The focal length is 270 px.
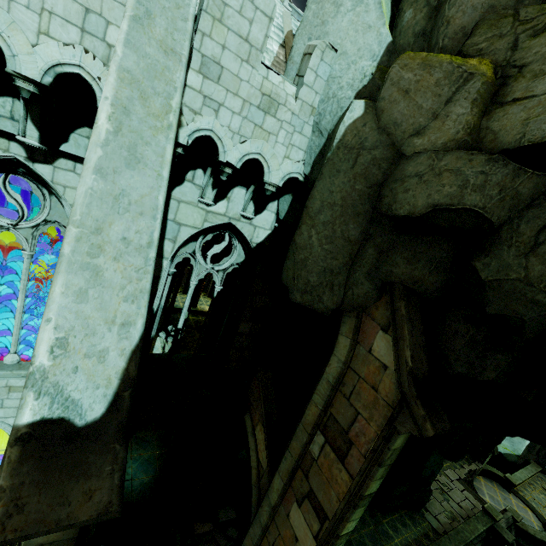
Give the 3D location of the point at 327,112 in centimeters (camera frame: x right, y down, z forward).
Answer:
(131, -390, 662)

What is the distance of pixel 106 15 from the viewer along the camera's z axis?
455 centimetres

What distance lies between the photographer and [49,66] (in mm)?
4477

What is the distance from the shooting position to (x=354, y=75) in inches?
250

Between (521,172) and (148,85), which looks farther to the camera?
(521,172)

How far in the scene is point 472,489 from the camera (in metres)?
20.7

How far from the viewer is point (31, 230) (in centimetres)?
643

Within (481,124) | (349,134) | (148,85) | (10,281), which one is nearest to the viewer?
(148,85)

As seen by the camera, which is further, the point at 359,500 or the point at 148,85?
the point at 359,500

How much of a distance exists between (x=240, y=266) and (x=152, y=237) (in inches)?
227

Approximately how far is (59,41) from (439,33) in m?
7.22

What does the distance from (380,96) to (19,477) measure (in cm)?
770

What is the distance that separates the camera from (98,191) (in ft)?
9.76

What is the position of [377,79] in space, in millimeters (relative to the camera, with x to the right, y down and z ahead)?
(2348, -4341, 6133)

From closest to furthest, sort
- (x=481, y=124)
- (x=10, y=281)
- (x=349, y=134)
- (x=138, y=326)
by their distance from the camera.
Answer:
1. (x=138, y=326)
2. (x=481, y=124)
3. (x=349, y=134)
4. (x=10, y=281)

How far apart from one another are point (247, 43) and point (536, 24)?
17.2ft

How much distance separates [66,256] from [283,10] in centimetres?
1951

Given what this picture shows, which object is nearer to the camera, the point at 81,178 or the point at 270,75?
the point at 81,178

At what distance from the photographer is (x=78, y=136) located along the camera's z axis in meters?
5.74

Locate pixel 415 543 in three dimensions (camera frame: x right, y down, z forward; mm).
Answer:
(7630, 14549, 14664)

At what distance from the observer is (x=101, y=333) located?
2.71 metres

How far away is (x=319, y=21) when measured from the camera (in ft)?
21.5

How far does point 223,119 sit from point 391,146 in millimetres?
3645
